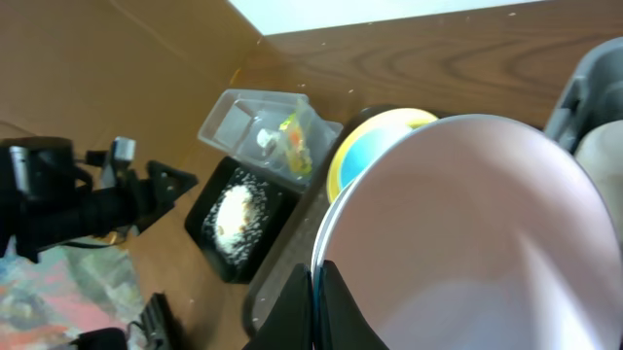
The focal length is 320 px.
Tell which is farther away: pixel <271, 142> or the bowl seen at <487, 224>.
Pixel <271, 142>.
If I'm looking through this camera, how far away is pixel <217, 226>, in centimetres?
67.3 cm.
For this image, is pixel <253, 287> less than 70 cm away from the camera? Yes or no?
Yes.
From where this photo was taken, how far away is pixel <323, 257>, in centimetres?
9.4 cm.
